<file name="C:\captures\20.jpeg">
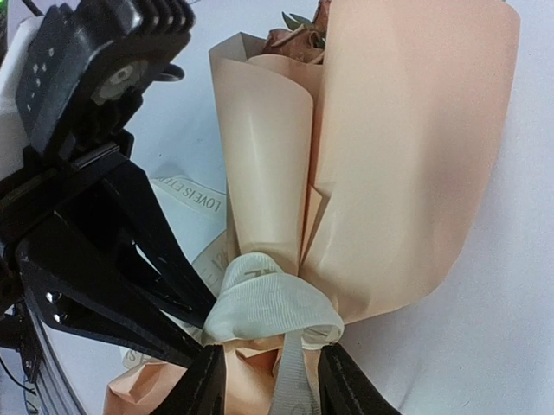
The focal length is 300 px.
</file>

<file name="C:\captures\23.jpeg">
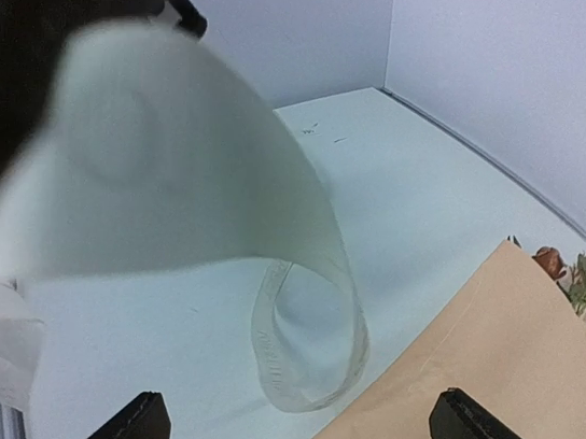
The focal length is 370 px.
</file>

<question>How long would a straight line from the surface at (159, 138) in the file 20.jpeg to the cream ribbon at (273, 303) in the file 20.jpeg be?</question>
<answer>A string stretched from the surface at (159, 138) in the file 20.jpeg to the cream ribbon at (273, 303) in the file 20.jpeg would measure 321 mm.</answer>
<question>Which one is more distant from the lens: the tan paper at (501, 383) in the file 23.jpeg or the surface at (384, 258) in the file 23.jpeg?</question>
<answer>Of the tan paper at (501, 383) in the file 23.jpeg and the surface at (384, 258) in the file 23.jpeg, the camera is farther from the surface at (384, 258) in the file 23.jpeg.</answer>
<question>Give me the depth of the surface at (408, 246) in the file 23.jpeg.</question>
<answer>The camera depth at the surface at (408, 246) in the file 23.jpeg is 418 mm.</answer>
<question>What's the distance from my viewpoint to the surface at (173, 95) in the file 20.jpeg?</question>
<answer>The z-distance from the camera to the surface at (173, 95) in the file 20.jpeg is 387 mm.</answer>
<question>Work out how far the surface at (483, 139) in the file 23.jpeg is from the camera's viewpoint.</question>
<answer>Measured from the camera, the surface at (483, 139) in the file 23.jpeg is 601 mm away.</answer>
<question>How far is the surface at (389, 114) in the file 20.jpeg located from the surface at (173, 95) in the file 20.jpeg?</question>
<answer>The estimated distance from the surface at (173, 95) in the file 20.jpeg to the surface at (389, 114) in the file 20.jpeg is 355 mm.</answer>
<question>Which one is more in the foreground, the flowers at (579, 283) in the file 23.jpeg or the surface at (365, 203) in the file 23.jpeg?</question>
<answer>The nearer to the camera, of the flowers at (579, 283) in the file 23.jpeg and the surface at (365, 203) in the file 23.jpeg, is the flowers at (579, 283) in the file 23.jpeg.</answer>
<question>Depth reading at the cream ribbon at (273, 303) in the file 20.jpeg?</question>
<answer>Measured from the camera, the cream ribbon at (273, 303) in the file 20.jpeg is 97 mm away.</answer>
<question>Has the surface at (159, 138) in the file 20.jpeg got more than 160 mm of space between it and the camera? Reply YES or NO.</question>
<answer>YES.</answer>
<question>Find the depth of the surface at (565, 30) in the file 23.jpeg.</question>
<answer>Seen from the camera, the surface at (565, 30) in the file 23.jpeg lies at a depth of 375 mm.</answer>
